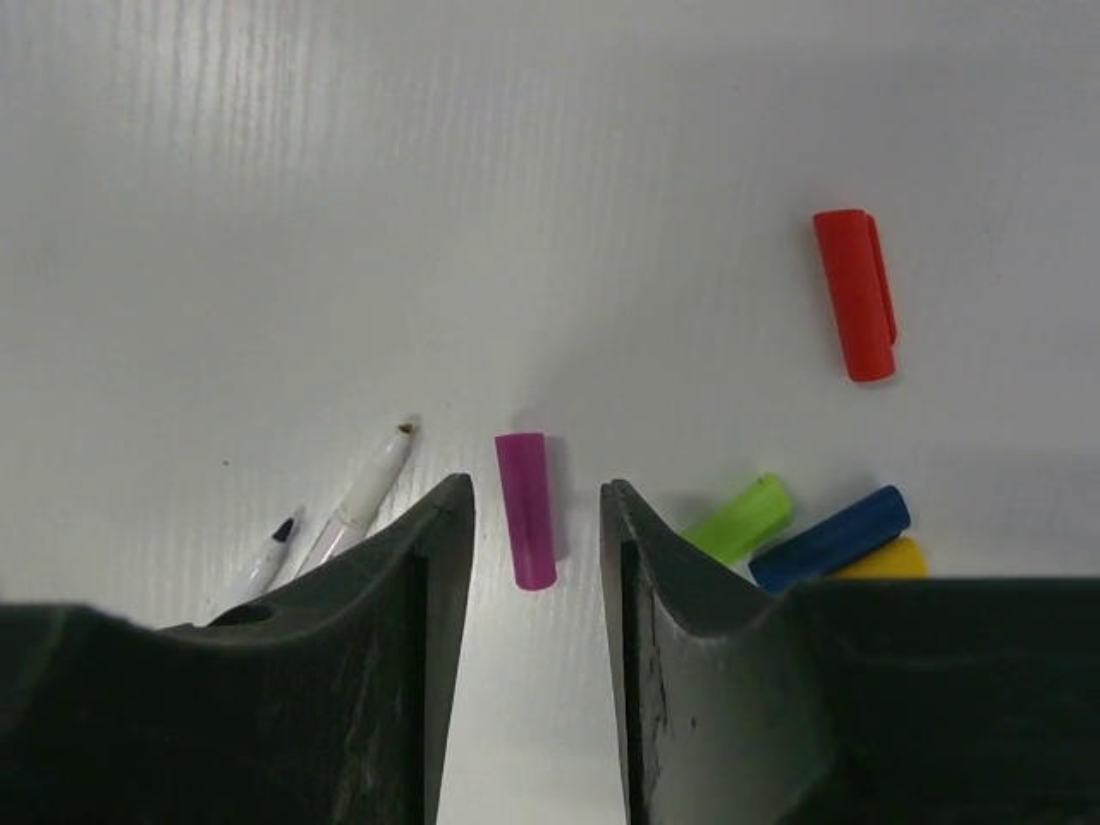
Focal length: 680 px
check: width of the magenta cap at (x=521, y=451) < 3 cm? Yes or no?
Yes.
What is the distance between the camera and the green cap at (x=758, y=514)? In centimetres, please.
17.0 cm.
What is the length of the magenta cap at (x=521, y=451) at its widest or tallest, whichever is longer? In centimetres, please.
4.1 cm.
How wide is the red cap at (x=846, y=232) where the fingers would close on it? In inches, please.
0.5 in.
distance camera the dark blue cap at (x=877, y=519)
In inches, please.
6.6 in.
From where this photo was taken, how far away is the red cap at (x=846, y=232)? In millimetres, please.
156 mm.
